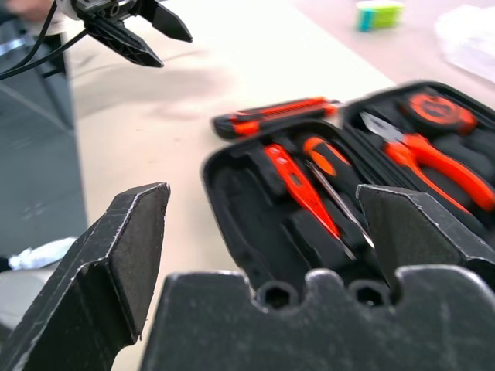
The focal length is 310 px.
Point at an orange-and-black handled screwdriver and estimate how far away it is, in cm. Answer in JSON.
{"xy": [240, 124], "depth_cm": 32.6}
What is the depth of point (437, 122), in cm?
29.3
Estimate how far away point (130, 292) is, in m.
0.066
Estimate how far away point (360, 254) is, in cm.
22.3
